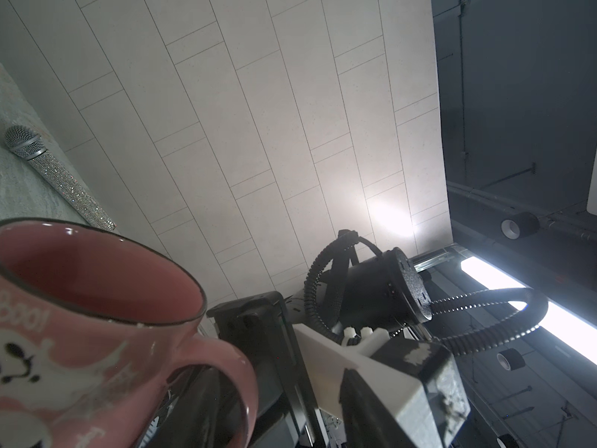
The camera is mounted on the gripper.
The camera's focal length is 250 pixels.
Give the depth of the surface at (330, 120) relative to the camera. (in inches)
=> Maybe 28.3 in.
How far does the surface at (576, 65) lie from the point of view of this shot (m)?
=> The surface at (576, 65) sits about 2.388 m away.
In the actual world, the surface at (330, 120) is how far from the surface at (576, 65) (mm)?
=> My estimate is 2954 mm.
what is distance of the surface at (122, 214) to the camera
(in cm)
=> It's about 67.1 cm away.
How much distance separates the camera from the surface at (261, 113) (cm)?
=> I'd estimate 67.3 cm.
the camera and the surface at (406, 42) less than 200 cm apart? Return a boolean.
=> True
